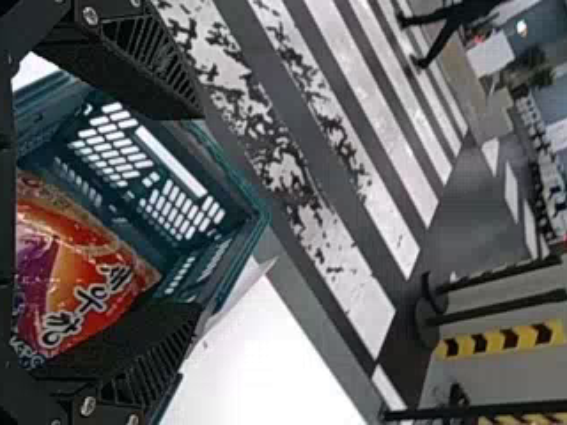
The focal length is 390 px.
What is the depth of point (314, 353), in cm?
60.1
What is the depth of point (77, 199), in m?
0.395
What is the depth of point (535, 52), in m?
12.975
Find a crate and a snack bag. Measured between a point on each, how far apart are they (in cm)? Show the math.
Crate: pixel (142, 169), depth ≈ 39.0 cm
Snack bag: pixel (84, 277), depth ≈ 34.0 cm
Offset across the image ≈ 10.5 cm
Depth offset = 39.0 − 34.0 = 5.0 cm
Total distance = √(offset across the image² + depth offset²) = √(10.5² + 5.0²) = 11.6 cm
